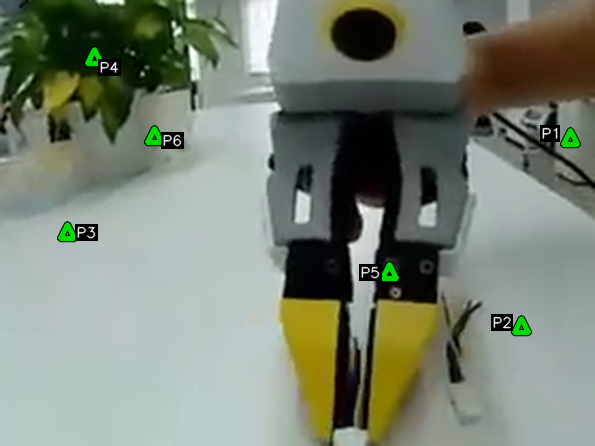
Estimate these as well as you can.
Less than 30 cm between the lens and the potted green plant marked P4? Nope
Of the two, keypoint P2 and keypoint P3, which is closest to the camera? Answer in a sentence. Keypoint P2 sits closer.
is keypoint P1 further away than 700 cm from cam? Nope
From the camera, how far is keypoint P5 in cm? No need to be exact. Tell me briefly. 16 cm, roughly.
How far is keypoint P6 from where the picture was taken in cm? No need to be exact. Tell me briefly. Roughly 62 cm.
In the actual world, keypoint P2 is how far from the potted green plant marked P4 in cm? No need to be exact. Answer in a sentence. I get 58 cm.
